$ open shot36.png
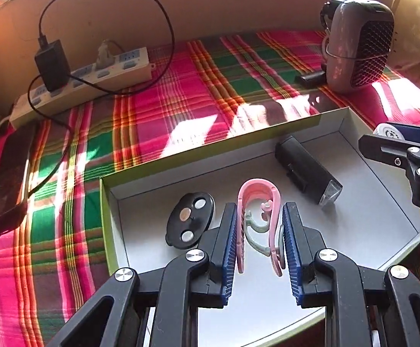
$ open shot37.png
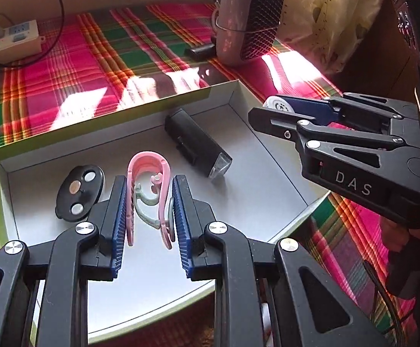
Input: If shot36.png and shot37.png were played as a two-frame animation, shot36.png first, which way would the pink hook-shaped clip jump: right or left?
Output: left
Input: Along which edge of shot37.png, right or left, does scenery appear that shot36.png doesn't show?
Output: right
